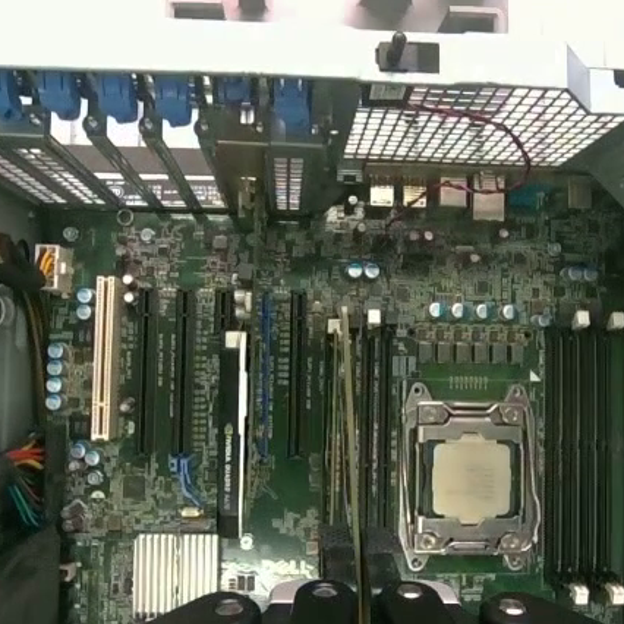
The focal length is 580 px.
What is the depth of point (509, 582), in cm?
32.0
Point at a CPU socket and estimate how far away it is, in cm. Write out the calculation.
Pixel: (469, 497)
Endpoints: (469, 402), (469, 554)
Size in pixels = 554 − 402 = 152 px
Real size ≈ 8.3 cm
Distance = focal length × real size ÷ size in pixels = 580 × 8.3 ÷ 152 = 31.7 cm
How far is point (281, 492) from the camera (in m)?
0.317
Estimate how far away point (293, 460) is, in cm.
31.8
